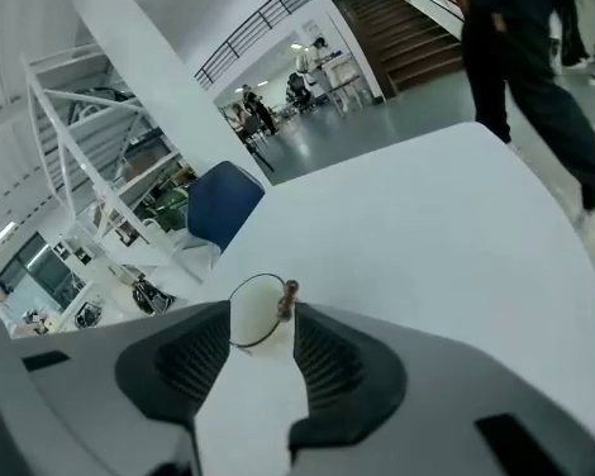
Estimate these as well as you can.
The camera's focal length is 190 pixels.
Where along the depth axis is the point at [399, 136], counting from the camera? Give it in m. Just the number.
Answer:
1.332
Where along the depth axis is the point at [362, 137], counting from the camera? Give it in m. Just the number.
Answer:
1.675
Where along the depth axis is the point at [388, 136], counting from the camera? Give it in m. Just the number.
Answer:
1.423
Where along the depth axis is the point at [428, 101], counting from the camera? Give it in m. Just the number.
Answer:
1.411
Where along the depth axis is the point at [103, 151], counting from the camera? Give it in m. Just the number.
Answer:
0.892
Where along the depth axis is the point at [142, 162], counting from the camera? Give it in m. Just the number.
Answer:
0.773
